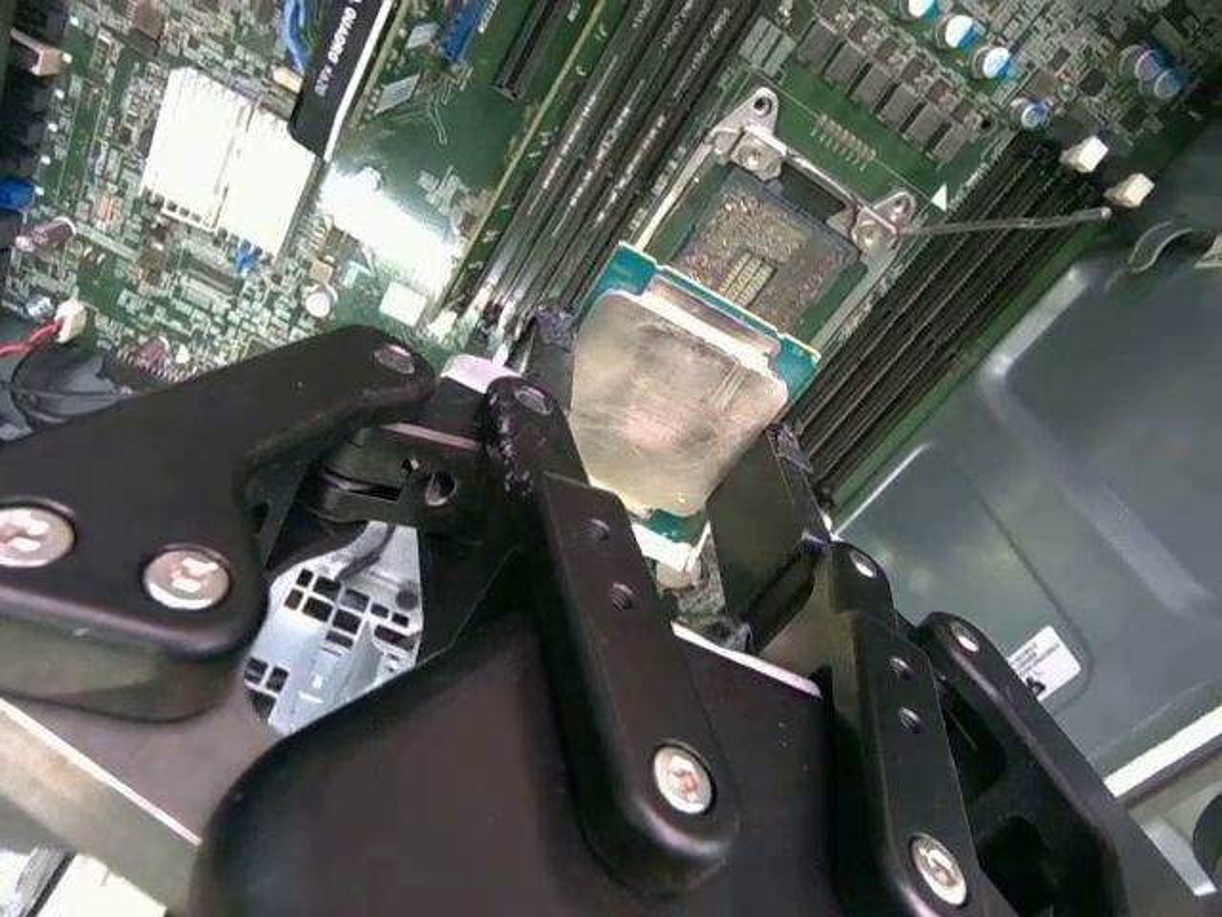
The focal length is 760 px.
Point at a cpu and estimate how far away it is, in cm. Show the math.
Location: (671, 400)
Edges: (572, 342), (750, 444)
Span in pixels = sqrt((750 - 572)**2 + (444 - 342)**2) = 205 px
Physical span ~ 4.1 cm
Distance = focal length * physical span / span in pixels = 760 * 4.1 / 205 = 15.2 cm
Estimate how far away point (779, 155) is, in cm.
23.0
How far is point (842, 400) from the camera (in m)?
0.28
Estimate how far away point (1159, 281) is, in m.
0.22
